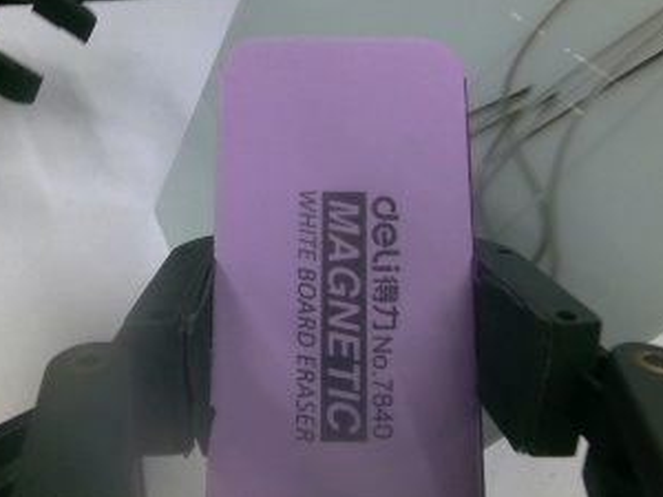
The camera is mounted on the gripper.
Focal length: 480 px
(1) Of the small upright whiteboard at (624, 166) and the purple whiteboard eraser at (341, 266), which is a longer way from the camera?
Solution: That would be the small upright whiteboard.
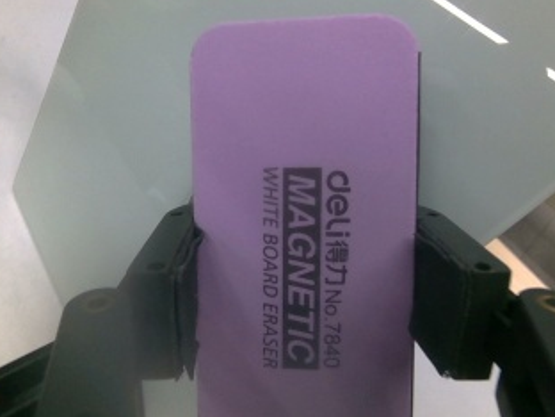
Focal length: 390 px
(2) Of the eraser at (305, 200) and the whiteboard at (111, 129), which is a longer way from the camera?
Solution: That would be the whiteboard.
